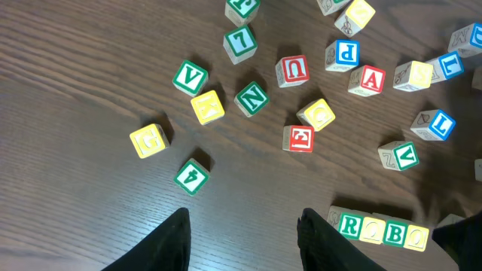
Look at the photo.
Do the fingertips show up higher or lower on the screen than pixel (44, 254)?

higher

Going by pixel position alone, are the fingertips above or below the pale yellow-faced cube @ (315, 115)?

below

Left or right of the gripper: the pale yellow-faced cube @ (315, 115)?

right

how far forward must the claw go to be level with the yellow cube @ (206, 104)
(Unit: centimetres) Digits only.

19.2

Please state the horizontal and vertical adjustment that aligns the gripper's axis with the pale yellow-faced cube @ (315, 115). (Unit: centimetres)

8.6 to the right, 3.4 down

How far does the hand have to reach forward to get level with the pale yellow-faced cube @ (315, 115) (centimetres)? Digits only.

20.1

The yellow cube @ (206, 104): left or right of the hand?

left

